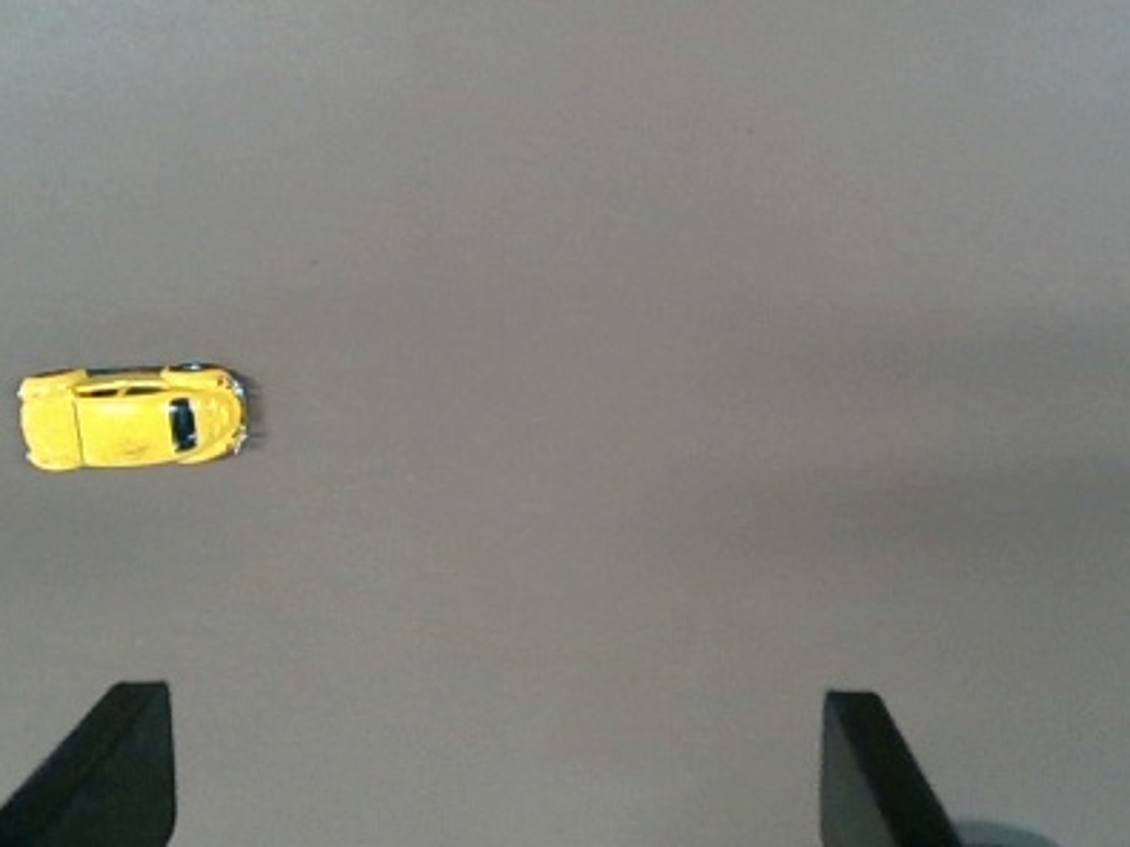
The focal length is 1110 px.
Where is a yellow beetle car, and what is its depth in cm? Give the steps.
Location: (87, 419)
Endpoints: (20, 423), (251, 409)
Size in the image = √((251 − 20)² + (423 − 409)²) = 231 px
Physical size ≈ 10.7 cm
Depth = focal length × physical size / size in the image = 1110 × 10.7 / 231 = 51.4 cm
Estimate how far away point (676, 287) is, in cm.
52.7
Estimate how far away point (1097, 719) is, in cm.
56.7
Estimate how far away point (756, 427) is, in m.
0.540
